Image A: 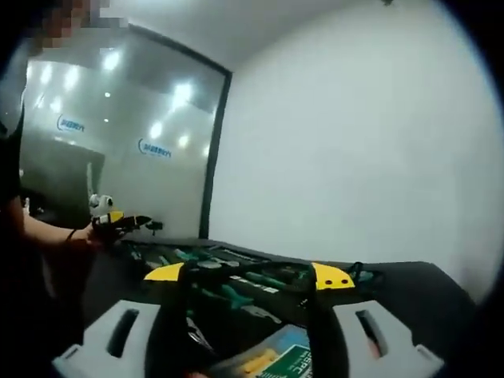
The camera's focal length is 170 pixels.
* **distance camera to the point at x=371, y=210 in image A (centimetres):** 47.4
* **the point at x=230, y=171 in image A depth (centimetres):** 107.4
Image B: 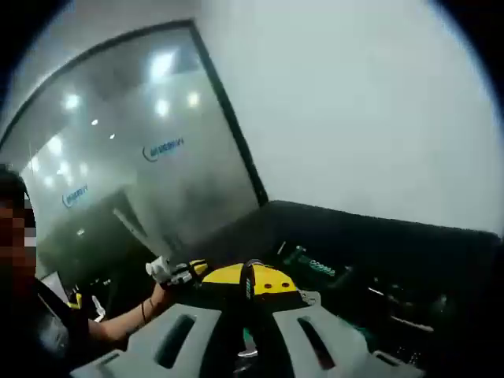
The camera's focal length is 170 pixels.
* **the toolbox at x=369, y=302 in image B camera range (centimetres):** 19.1
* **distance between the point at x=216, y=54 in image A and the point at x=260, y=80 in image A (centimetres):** 64.2
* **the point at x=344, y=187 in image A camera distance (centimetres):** 56.2
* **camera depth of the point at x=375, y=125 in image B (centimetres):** 33.8
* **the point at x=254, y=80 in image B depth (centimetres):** 66.3
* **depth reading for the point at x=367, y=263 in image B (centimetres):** 28.8
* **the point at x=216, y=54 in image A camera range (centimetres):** 120.4
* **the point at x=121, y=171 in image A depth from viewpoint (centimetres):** 77.7
